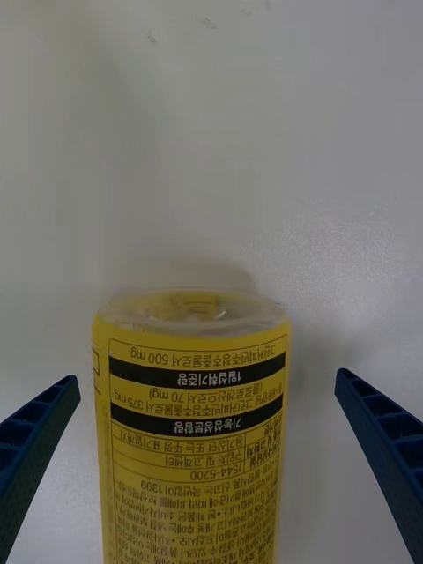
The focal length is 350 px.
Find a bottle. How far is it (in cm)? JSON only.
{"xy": [192, 441], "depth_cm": 8.9}
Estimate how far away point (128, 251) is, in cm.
14.4
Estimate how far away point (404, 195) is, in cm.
13.3
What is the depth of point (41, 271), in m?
0.147
